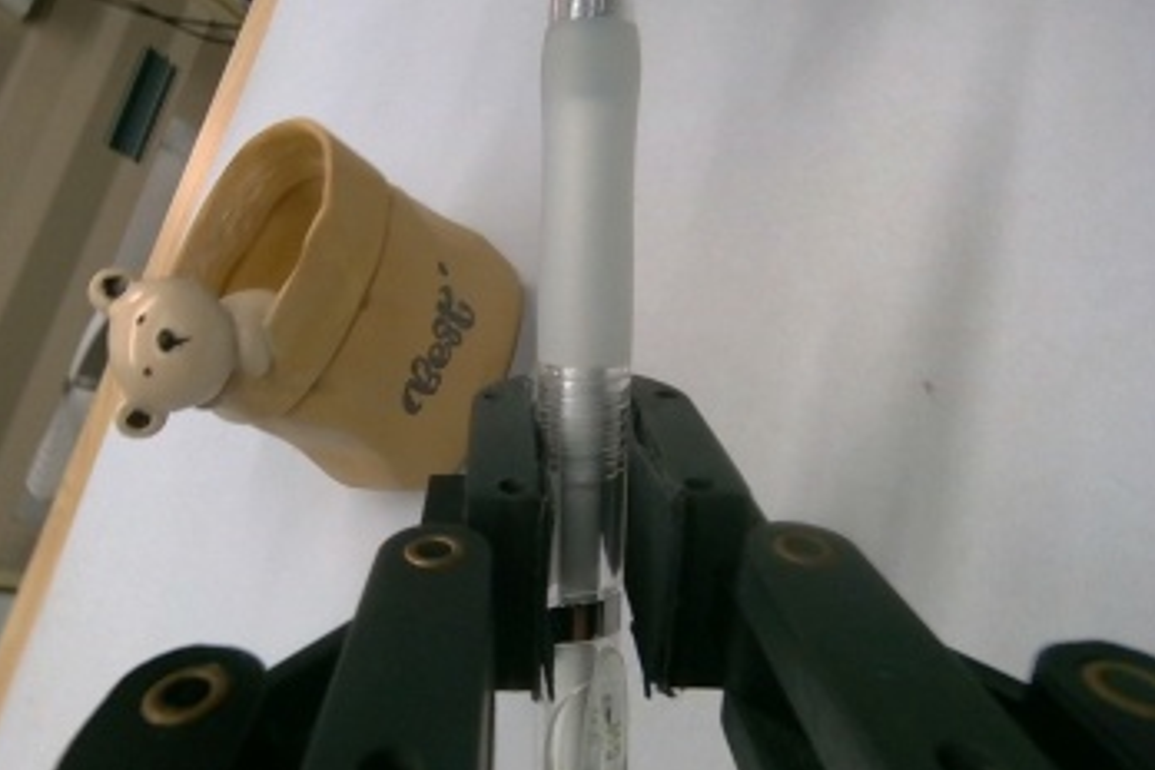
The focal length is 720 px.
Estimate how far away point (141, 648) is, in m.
0.30
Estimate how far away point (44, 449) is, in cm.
135.4
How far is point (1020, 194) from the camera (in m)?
0.14
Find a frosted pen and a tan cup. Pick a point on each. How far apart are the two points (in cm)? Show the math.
Frosted pen: at (592, 38), depth ~ 8.8 cm
Tan cup: at (396, 313), depth ~ 17.7 cm
Difference in the image plane ~ 4.3 cm
Depth difference = 17.7 - 8.8 = 8.9 cm
Total distance = sqrt(difference in the image plane**2 + depth difference**2) = sqrt(4.3**2 + 8.9**2) = 9.9 cm
